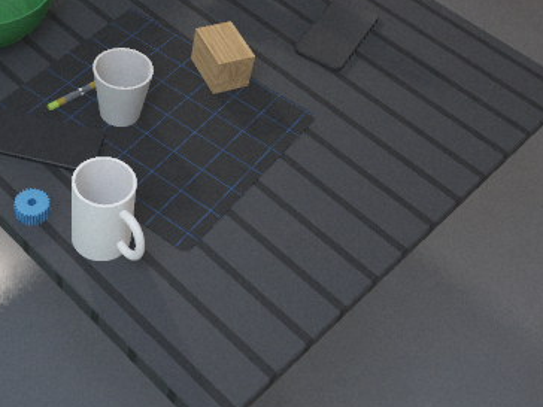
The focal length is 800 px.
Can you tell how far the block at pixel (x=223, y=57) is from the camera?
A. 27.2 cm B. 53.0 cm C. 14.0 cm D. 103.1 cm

D. 103.1 cm

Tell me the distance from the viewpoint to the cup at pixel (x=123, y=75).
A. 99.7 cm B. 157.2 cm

A. 99.7 cm

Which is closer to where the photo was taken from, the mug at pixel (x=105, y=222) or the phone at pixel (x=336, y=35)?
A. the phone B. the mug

B. the mug

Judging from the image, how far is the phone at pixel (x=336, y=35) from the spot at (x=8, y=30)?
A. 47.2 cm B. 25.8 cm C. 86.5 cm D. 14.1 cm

A. 47.2 cm

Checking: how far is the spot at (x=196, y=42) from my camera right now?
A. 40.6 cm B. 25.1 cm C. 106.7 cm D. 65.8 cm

C. 106.7 cm

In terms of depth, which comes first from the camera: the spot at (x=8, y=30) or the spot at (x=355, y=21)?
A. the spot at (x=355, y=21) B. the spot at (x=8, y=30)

B. the spot at (x=8, y=30)

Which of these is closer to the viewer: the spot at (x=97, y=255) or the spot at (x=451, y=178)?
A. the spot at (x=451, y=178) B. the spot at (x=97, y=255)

B. the spot at (x=97, y=255)

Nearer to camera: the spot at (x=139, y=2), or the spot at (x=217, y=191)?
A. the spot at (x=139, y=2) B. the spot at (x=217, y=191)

B. the spot at (x=217, y=191)

